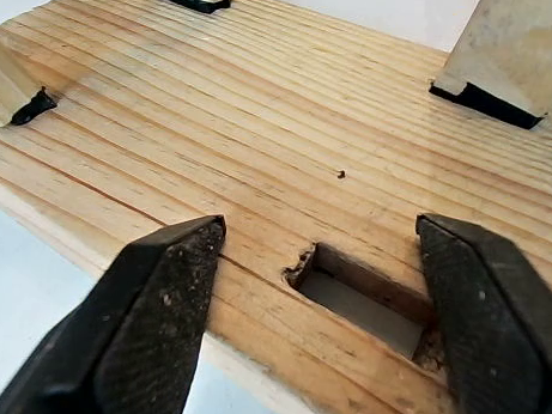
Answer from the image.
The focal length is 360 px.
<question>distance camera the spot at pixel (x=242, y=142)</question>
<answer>Maybe 4.8 inches.</answer>
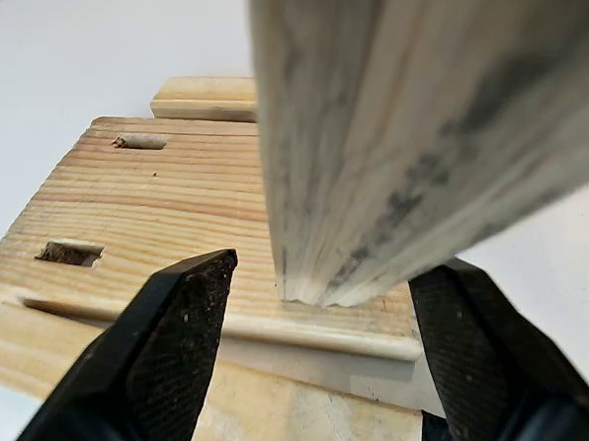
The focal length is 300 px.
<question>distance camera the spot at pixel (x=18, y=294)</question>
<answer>Maybe 5.8 inches.</answer>
